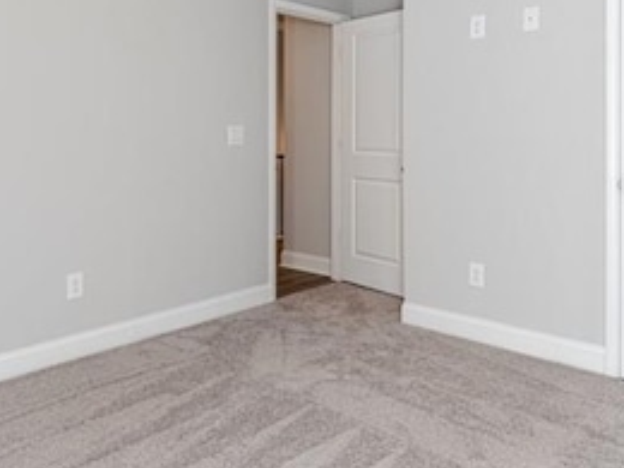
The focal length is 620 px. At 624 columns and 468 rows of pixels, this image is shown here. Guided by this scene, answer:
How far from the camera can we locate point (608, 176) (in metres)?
2.91

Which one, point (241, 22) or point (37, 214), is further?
point (241, 22)

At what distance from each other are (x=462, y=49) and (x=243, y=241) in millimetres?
1780

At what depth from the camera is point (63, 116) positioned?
118 inches

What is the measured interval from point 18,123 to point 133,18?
857 millimetres

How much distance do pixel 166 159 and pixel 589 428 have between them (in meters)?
2.41

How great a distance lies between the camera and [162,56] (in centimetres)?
338

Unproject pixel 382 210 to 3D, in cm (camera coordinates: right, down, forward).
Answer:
(50, -20, 450)

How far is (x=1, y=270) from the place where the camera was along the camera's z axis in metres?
2.88

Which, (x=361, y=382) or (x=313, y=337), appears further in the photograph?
(x=313, y=337)

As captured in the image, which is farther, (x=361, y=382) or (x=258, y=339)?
(x=258, y=339)

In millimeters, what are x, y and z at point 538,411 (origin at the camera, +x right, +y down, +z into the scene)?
(907, 690, 2668)

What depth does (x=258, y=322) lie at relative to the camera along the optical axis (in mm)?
3790

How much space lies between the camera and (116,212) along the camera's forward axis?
3307mm

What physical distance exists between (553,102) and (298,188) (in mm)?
2546

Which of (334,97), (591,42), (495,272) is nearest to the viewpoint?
(591,42)

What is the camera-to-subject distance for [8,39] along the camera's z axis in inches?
108

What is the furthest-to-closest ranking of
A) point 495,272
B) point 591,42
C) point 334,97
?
point 334,97 > point 495,272 > point 591,42

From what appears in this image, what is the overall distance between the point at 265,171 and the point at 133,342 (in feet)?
4.45

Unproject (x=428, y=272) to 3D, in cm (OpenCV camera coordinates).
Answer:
(66, 19, 367)

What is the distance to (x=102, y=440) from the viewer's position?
2392 mm

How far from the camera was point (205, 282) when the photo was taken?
3.81m

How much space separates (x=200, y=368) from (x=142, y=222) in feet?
2.92
